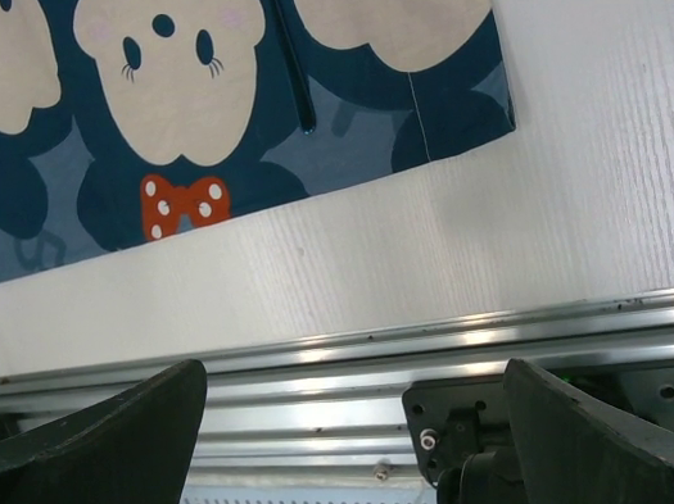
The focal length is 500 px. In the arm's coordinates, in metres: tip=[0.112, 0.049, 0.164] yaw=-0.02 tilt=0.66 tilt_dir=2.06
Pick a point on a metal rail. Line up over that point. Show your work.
Metal rail: pixel (571, 322)
Spot straight below the gripper: (451, 253)
Gap right in the image: about 0.070 m
Gap up in the image: about -0.034 m
Image right, in the arm's axes = (cos(yaw), sin(yaw)) = (cos(-0.02), sin(-0.02)) = (1.000, -0.020)
Image up, in the arm's axes = (-sin(yaw), cos(yaw)) = (0.020, 1.000)
Move = gap right * image right + gap up * image up = 0.070 * (1.000, -0.020) + (-0.034) * (0.020, 1.000) = (0.069, -0.035) m
Goal = tip + move = (0.112, 0.049) + (0.069, -0.035) = (0.181, 0.014) m
Distance to move = sqrt(0.069^2 + (-0.035)^2) = 0.077 m
Lined up before the move (within 0.02 m)? 0.077 >= 0.02, so no
